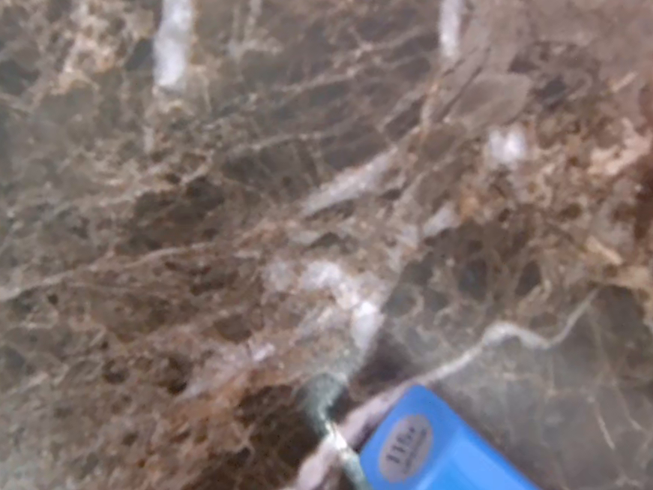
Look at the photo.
estimated depth of point (44, 63): 8.2 cm
range to point (445, 371): 10.9 cm
point (73, 304) range from camera: 8.7 cm
spatial distance point (151, 154) to point (445, 371): 7.2 cm
point (96, 338) depth (from camera): 8.9 cm
